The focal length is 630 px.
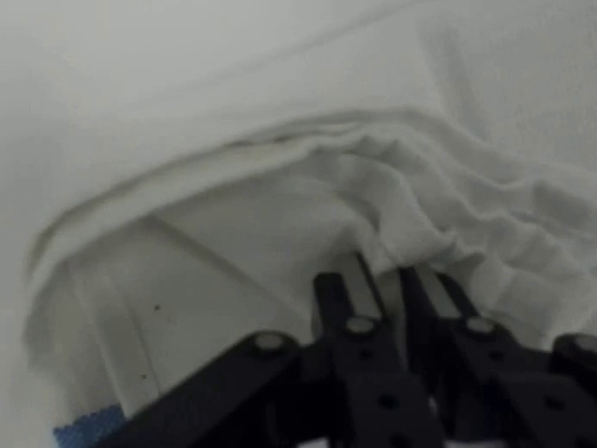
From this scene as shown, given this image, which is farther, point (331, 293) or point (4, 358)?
point (4, 358)

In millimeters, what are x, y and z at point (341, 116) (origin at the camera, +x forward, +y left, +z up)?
(173, -11, 29)

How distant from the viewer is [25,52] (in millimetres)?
185

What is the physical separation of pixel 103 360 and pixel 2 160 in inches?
2.70

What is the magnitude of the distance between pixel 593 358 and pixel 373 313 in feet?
0.14

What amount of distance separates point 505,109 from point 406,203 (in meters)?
0.04

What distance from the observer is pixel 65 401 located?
0.649 feet

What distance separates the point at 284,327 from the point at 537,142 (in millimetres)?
87

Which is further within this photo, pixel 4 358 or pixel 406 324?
pixel 4 358

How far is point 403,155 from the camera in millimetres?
169

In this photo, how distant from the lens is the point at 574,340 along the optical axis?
0.423 ft

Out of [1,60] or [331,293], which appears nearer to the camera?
[331,293]

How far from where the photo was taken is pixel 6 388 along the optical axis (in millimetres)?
200

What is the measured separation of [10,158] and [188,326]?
75 millimetres

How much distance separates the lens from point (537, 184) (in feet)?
0.56

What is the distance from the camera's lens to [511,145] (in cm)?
17.7

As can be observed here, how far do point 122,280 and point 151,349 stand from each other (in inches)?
0.90

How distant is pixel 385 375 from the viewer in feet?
0.35

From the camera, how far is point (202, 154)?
17.6 cm

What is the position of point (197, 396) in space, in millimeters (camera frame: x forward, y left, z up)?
(103, 17, -28)

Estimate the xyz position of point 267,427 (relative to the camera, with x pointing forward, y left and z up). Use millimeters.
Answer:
(118, 6, -38)
